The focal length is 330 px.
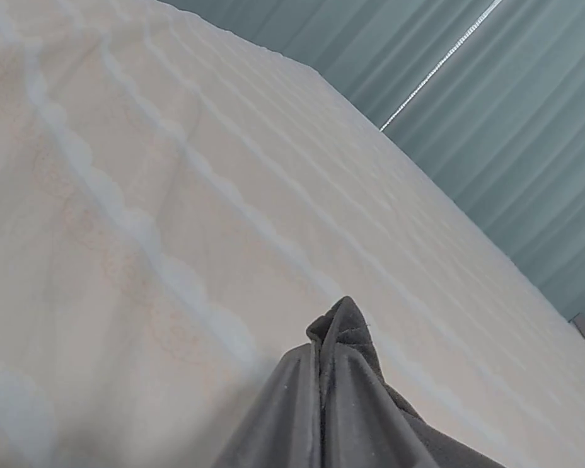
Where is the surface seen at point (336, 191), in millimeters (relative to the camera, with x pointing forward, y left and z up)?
(318, -44, 42)

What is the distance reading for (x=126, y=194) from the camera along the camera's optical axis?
0.457 feet

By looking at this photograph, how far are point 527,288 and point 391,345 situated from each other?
842mm

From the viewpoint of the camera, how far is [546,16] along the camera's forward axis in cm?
84.1

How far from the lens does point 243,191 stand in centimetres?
20.7

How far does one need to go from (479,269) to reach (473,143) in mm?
821

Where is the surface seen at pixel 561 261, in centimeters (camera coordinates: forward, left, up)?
(113.1, -113.3, -15.7)

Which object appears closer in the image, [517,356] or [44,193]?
[44,193]

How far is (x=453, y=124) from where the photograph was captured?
1.12 metres

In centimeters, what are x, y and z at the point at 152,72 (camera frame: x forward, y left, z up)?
(23.4, 11.6, 12.7)

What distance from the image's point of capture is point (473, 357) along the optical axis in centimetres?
25.3

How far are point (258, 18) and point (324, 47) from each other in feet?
1.15

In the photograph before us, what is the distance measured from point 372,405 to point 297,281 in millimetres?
111

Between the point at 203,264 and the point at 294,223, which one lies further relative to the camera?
the point at 294,223

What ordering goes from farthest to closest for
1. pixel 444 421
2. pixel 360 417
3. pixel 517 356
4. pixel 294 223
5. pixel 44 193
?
pixel 517 356 → pixel 294 223 → pixel 444 421 → pixel 44 193 → pixel 360 417

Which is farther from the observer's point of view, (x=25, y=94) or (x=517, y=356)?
(x=517, y=356)

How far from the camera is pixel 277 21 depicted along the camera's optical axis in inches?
48.40

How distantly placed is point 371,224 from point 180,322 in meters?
0.23

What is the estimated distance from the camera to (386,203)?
1.328ft

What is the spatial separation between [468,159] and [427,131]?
0.20 metres

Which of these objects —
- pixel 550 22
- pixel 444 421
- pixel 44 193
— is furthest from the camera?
pixel 550 22

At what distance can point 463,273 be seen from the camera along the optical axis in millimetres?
431

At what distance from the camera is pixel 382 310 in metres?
0.21
